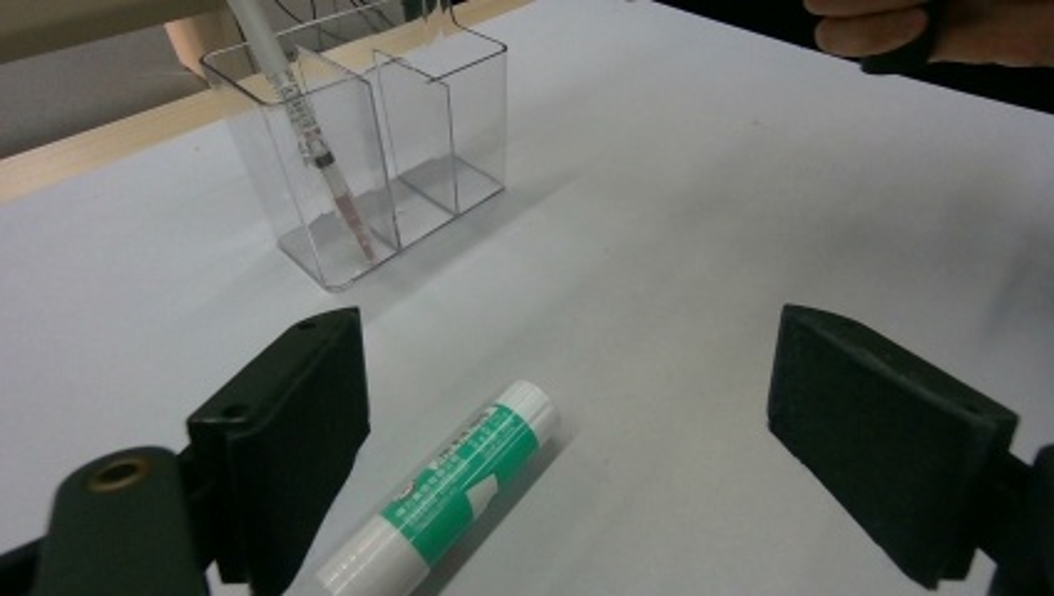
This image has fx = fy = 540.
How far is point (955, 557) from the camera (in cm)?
6.7
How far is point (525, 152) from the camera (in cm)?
36.2
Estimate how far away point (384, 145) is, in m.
0.242
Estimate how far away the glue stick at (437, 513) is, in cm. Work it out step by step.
True size ≈ 2.4 cm
Edges: (407, 482), (459, 536)
Size in the image = √((459 − 407)² + (536 − 482)²) = 75 px
Depth = focal length × true size ÷ size in the image = 540 × 2.4 ÷ 75 = 17.3 cm
